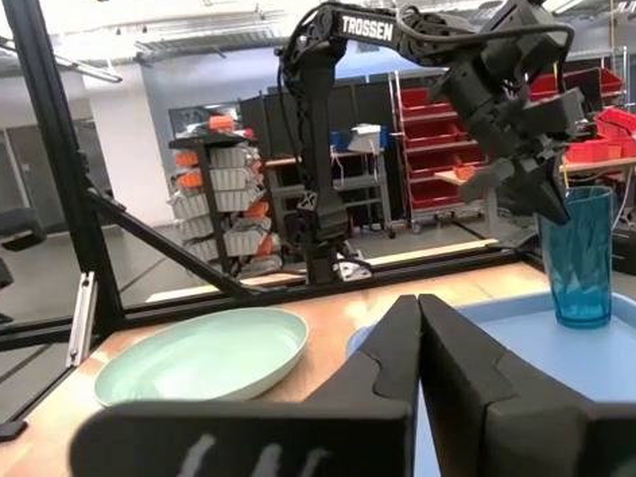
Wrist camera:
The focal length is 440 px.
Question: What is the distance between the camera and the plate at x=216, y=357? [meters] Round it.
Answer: 0.56

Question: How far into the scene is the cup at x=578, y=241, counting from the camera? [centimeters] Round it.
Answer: 50

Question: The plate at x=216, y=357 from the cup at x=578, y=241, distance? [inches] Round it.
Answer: 19

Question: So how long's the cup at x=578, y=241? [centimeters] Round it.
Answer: 17

